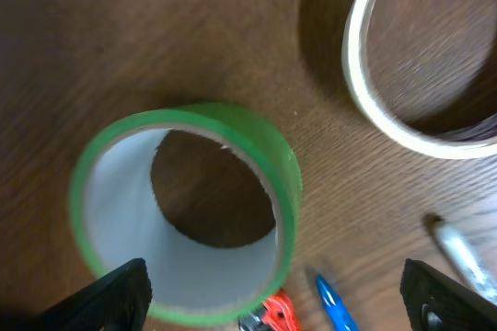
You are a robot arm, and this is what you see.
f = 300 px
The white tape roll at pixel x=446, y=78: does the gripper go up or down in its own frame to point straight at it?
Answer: In the end effector's frame, pointing straight at the white tape roll at pixel x=446, y=78 requires the gripper to move up.
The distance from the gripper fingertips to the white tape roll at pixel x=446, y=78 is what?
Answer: About 113 millimetres from the white tape roll at pixel x=446, y=78.
